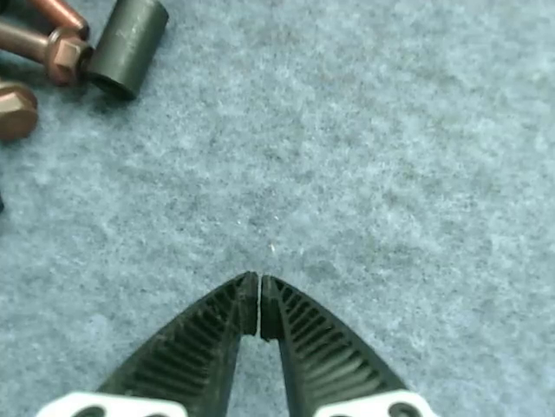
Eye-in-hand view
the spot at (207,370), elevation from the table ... 0.05 metres
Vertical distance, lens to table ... 0.14 metres
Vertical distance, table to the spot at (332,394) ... 0.05 metres
